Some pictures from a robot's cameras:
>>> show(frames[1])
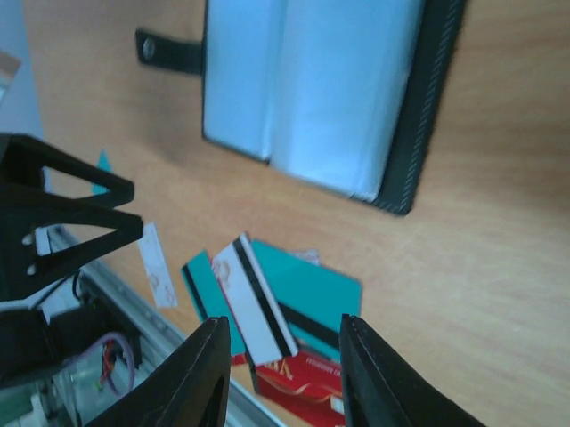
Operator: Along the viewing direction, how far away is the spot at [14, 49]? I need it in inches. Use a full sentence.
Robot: The spot at [14, 49] appears at a camera distance of 22.9 inches.
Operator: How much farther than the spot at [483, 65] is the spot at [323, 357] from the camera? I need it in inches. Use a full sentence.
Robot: Seen from the camera, the spot at [323, 357] lies further off than the spot at [483, 65] by about 3.3 inches.
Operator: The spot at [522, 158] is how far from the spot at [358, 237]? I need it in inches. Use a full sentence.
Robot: Measured in 3D, the distance from the spot at [358, 237] to the spot at [522, 158] is 3.0 inches.
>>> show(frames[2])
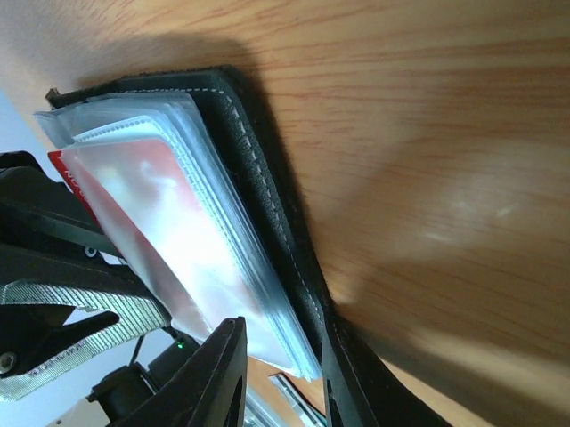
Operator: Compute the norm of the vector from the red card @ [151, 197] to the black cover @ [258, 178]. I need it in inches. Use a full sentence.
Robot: The red card @ [151, 197] and the black cover @ [258, 178] sit about 1.3 inches from each other.
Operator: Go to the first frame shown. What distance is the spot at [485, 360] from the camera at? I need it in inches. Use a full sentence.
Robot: The spot at [485, 360] lies at roughly 5.5 inches from the camera.
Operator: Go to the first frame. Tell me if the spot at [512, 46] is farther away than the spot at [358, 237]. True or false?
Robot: False.
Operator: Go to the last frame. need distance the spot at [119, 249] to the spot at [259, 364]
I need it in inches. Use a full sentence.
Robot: From the spot at [119, 249] to the spot at [259, 364] it is 5.8 inches.
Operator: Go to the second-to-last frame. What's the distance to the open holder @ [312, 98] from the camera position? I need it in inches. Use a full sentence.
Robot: The range from the camera to the open holder @ [312, 98] is 6.2 inches.
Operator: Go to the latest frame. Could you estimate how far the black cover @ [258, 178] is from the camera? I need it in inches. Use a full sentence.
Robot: The range from the camera to the black cover @ [258, 178] is 2.8 inches.
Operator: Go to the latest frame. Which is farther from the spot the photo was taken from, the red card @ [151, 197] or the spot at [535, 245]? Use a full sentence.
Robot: Of the red card @ [151, 197] and the spot at [535, 245], the more distant from the viewpoint is the red card @ [151, 197].
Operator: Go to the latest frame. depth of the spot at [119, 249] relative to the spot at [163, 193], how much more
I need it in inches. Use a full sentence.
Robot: The range offset of the spot at [119, 249] beyond the spot at [163, 193] is 1.1 inches.
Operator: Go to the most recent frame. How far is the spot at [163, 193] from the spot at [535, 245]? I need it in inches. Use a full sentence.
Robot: A straight line from the spot at [163, 193] to the spot at [535, 245] would be 2.9 inches long.
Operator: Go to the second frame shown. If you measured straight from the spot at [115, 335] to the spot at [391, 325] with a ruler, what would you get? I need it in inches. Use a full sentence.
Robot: Measured in 3D, the distance from the spot at [115, 335] to the spot at [391, 325] is 3.5 inches.
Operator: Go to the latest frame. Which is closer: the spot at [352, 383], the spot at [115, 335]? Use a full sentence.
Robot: Comparing how far the spot at [352, 383] and the spot at [115, 335] are from the camera, the nearer is the spot at [352, 383].
